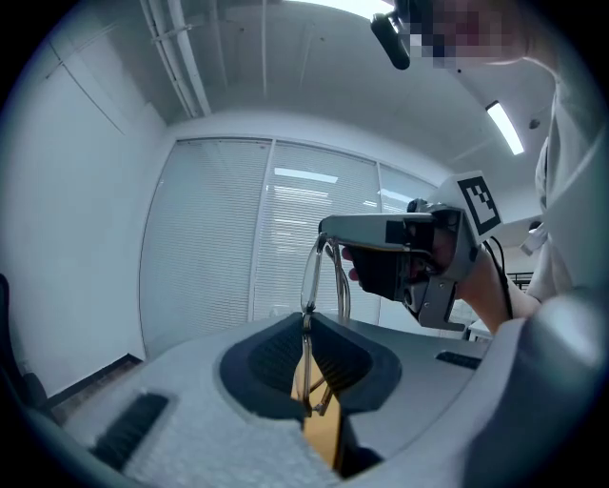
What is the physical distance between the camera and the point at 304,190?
1.163 metres

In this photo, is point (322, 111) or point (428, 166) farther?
point (428, 166)

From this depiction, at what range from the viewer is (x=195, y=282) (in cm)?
93.4

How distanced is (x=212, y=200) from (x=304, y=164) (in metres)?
0.855

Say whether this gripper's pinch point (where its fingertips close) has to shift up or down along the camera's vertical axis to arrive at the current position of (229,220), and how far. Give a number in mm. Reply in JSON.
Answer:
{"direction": "up", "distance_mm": 228}

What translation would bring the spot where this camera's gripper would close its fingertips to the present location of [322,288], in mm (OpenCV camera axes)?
(128, 297, 964)

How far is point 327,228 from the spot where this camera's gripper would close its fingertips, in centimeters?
7.3

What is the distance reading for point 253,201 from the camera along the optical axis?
1089 mm

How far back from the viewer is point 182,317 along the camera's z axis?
2.858ft

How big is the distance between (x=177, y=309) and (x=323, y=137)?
2.068m

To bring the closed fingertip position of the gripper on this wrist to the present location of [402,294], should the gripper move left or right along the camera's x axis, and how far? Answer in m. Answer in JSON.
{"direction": "right", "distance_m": 0.099}

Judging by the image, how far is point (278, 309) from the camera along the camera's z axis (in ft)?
3.301

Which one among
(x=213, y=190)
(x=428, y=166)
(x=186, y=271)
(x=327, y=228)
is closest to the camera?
(x=327, y=228)

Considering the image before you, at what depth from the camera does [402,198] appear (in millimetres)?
1347

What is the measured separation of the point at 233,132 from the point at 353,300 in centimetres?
192.8

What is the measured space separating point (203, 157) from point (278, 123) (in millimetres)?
822

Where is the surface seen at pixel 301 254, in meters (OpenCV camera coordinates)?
(-0.026, 0.092, 1.087)

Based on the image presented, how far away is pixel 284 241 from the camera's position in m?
1.081

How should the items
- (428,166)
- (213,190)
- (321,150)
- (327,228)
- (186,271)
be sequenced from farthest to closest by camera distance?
1. (428,166)
2. (321,150)
3. (213,190)
4. (186,271)
5. (327,228)

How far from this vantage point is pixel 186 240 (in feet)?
3.153

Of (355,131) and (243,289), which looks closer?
(243,289)

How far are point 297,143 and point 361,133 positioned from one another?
820mm

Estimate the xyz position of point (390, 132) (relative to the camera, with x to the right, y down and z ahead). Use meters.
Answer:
(1.169, -1.497, 1.492)

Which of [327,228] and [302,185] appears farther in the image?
[302,185]

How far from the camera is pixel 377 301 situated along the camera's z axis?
113.5 cm

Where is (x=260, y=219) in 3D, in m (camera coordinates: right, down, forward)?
(-0.341, -0.180, 1.070)

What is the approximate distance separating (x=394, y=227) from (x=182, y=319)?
145.5 cm
